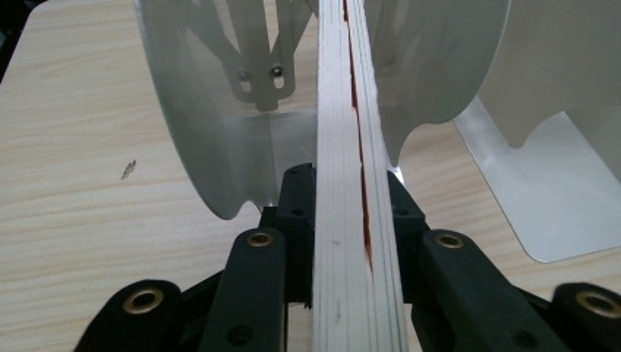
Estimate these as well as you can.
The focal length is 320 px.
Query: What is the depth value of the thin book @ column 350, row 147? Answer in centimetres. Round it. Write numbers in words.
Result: Nine centimetres.
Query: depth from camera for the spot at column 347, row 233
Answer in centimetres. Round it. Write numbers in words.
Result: Seven centimetres.
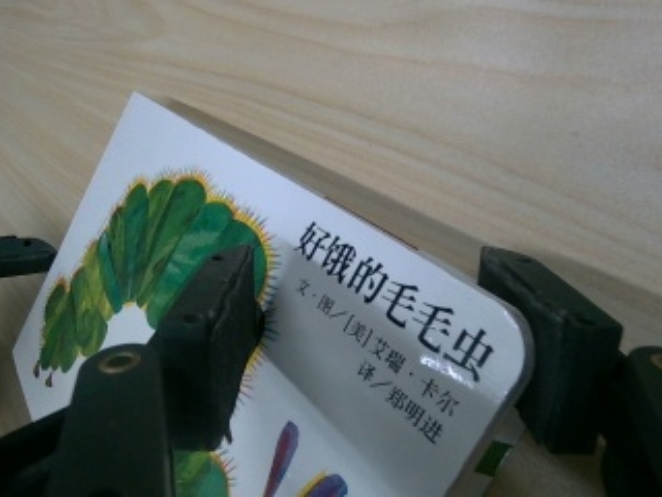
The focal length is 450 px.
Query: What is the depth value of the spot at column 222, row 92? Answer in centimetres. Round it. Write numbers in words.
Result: Eighteen centimetres.
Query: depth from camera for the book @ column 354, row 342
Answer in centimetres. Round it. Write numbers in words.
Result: Nine centimetres.
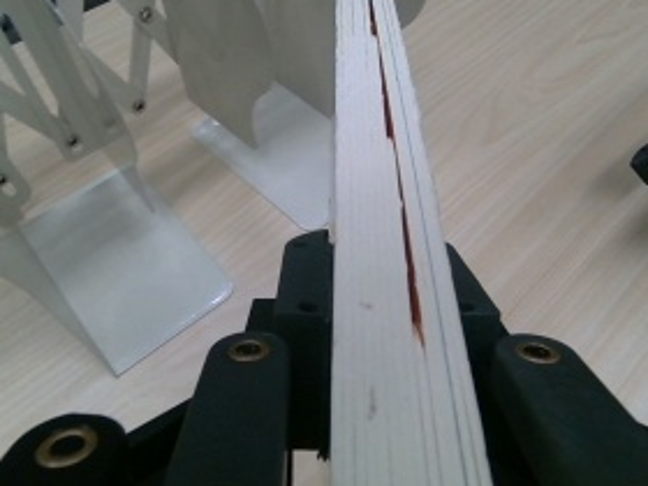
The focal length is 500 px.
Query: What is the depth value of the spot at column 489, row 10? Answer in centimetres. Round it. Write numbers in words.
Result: Forty-seven centimetres.
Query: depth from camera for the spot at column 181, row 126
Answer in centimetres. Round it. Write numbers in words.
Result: Thirty-nine centimetres.
